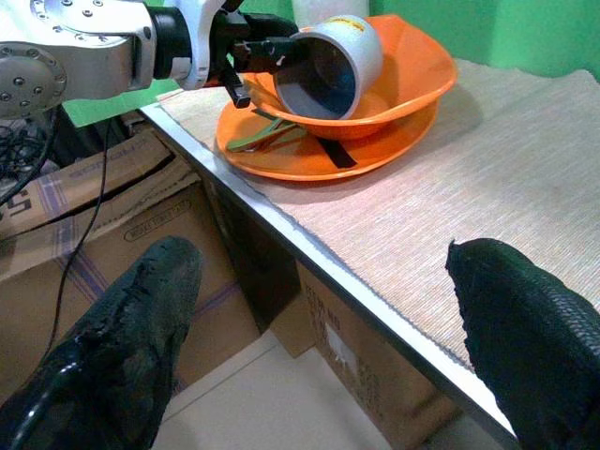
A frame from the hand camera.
Question: Pick the nearer of the spot at pixel (308, 174) and the spot at pixel (503, 67). Answer in JSON.
Answer: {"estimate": "spot at pixel (308, 174)"}

Question: Pick the nearer of the spot at pixel (370, 245) and the spot at pixel (573, 300). Answer in JSON.
Answer: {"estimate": "spot at pixel (573, 300)"}

Question: Pick the nearer of the spot at pixel (243, 201) and the spot at pixel (145, 357). Answer in JSON.
Answer: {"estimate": "spot at pixel (145, 357)"}

Question: For this image, determine the depth of the spot at pixel (391, 146). Report lengths in centimetres. Answer in JSON.
Answer: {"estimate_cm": 32.0}

Question: How far are the spot at pixel (573, 300) and the spot at pixel (145, 357) from each other (centimetres)? Answer in JSON.
Answer: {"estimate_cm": 7.5}

Question: Judging from the image, how far is the spot at pixel (308, 174) from the spot at pixel (243, 201) (centimetres)? Answer in JSON.
Answer: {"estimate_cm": 6.4}

